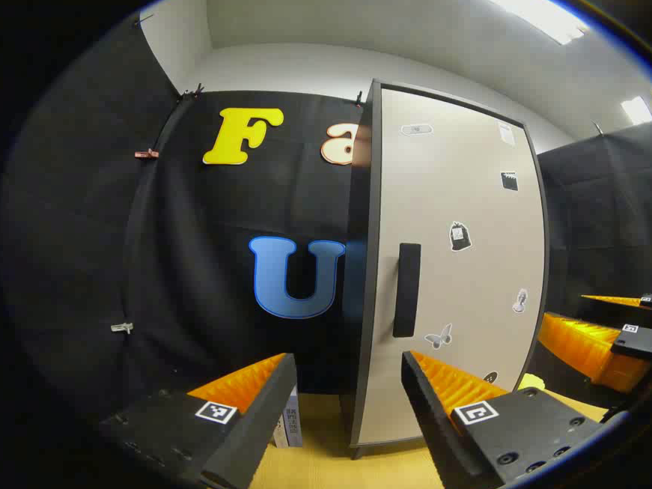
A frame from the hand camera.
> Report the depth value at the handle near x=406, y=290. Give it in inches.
11.8 in
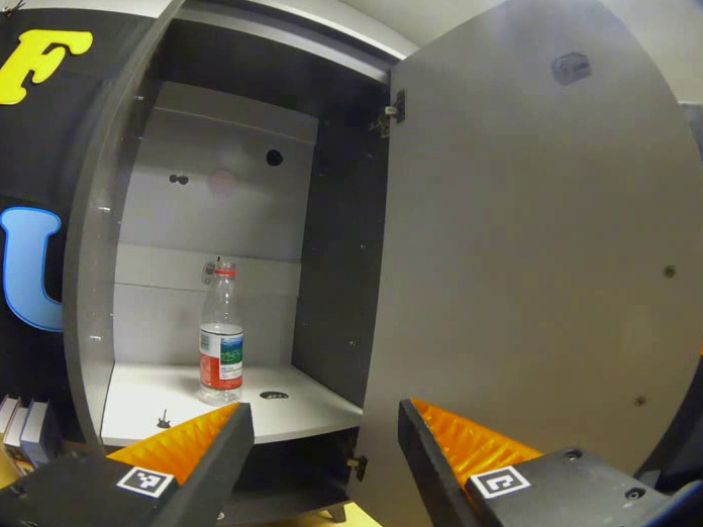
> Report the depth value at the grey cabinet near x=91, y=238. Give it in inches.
9.6 in
